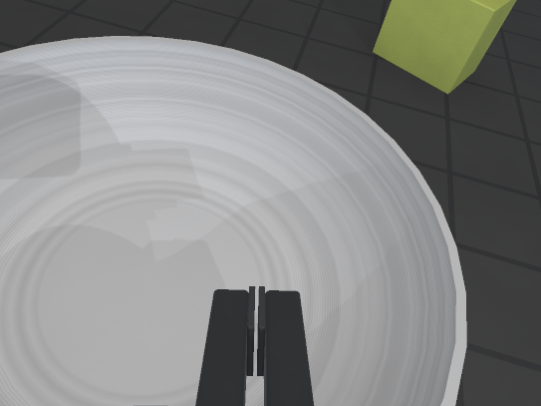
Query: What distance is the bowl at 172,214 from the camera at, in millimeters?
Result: 182 mm.
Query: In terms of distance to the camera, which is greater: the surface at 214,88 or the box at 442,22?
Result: The box at 442,22.
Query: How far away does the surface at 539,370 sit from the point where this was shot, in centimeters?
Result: 16.7 cm.
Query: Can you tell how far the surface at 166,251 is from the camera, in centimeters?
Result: 17.0 cm.
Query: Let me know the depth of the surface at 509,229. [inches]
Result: 8.4 in.
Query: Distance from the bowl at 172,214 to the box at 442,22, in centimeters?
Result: 20.2 cm.
